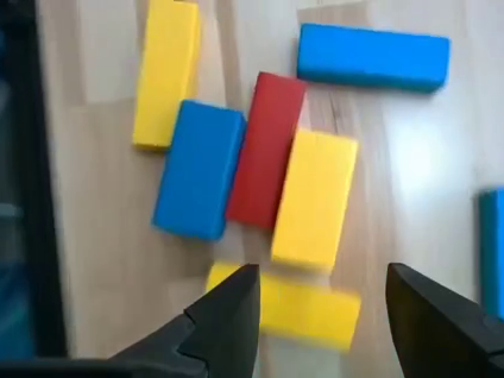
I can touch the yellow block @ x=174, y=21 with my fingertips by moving 65 millimeters to the left, 79 millimeters up and 117 millimeters forward.
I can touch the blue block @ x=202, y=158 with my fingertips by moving 47 millimeters to the left, 19 millimeters up and 78 millimeters forward.
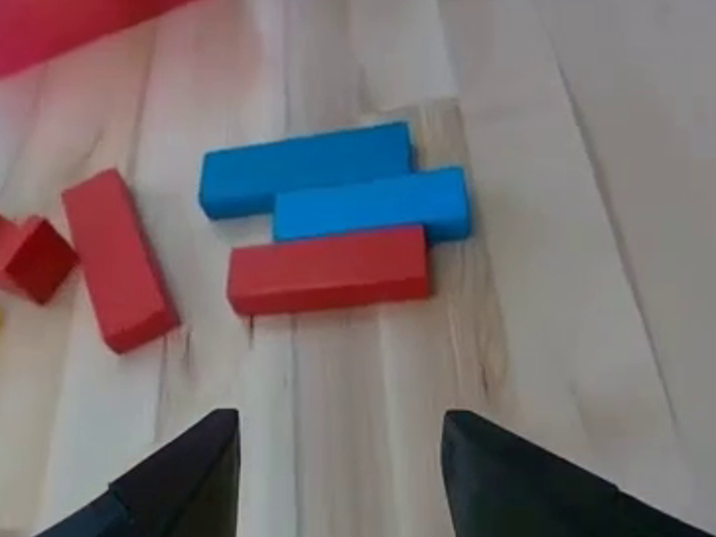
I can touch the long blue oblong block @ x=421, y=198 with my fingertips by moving 40 millimeters to the right, 19 millimeters up and 149 millimeters forward.
